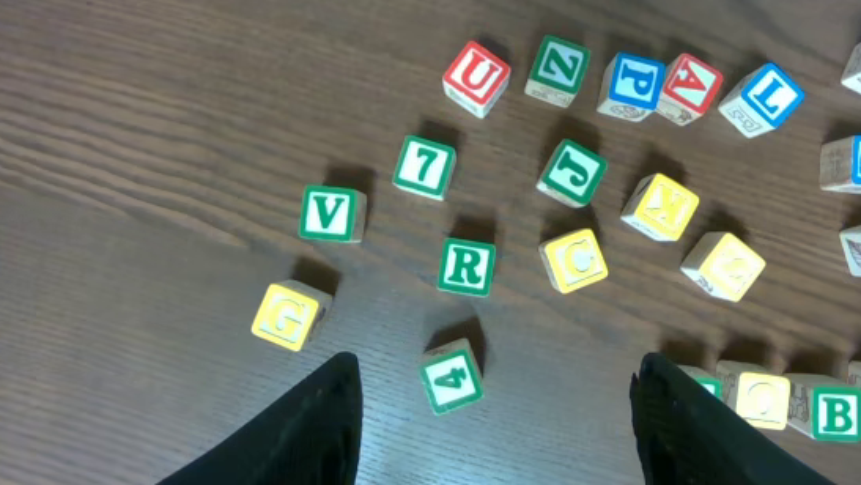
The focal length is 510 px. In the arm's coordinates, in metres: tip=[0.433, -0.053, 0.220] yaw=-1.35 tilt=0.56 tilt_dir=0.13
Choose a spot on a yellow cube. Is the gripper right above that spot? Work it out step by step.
Yellow cube: pixel (572, 254)
Where the gripper would land: (470, 297)
Gap right in the picture ≈ 0.057 m
Gap up in the picture ≈ 0.025 m
Picture right, in the arm's axes = (cos(yaw), sin(yaw)) = (cos(-1.35), sin(-1.35)) = (0.219, -0.976)
Picture up, in the arm's axes = (-sin(yaw), cos(yaw)) = (0.976, 0.219)
Move = gap right · picture right + gap up · picture up = 0.057 · (0.219, -0.976) + 0.025 · (0.976, 0.219) = (0.037, -0.050) m
Goal = tip + move = (0.433, -0.053) + (0.037, -0.050) = (0.470, -0.103) m
Distance to move = √(0.037² + (-0.050)²) = 0.062 m
Lined up (within 0.02 m)? 0.062 ≥ 0.02, so no
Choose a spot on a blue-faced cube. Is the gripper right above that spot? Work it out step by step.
Blue-faced cube: pixel (764, 98)
Where the gripper would land: (470, 297)
Gap right in the picture ≈ 0.173 m
Gap up in the picture ≈ 0.119 m
Picture right, in the arm's axes = (cos(yaw), sin(yaw)) = (cos(-1.35), sin(-1.35)) = (0.219, -0.976)
Picture up, in the arm's axes = (-sin(yaw), cos(yaw)) = (0.976, 0.219)
Move = gap right · picture right + gap up · picture up = 0.173 · (0.219, -0.976) + 0.119 · (0.976, 0.219) = (0.154, -0.143) m
Goal = tip + move = (0.433, -0.053) + (0.154, -0.143) = (0.587, -0.196) m
Distance to move = √(0.154² + (-0.143)²) = 0.210 m
Lined up (within 0.02 m)? 0.210 ≥ 0.02, so no
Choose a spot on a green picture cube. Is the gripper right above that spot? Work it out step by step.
Green picture cube: pixel (561, 60)
Where the gripper would land: (470, 297)
Gap right in the picture ≈ 0.051 m
Gap up in the picture ≈ 0.138 m
Picture right, in the arm's axes = (cos(yaw), sin(yaw)) = (cos(-1.35), sin(-1.35)) = (0.219, -0.976)
Picture up, in the arm's axes = (-sin(yaw), cos(yaw)) = (0.976, 0.219)
Move = gap right · picture right + gap up · picture up = 0.051 · (0.219, -0.976) + 0.138 · (0.976, 0.219) = (0.146, -0.020) m
Goal = tip + move = (0.433, -0.053) + (0.146, -0.020) = (0.579, -0.073) m
Distance to move = √(0.146² + (-0.020)²) = 0.147 m
Lined up (within 0.02 m)? 0.147 ≥ 0.02, so no
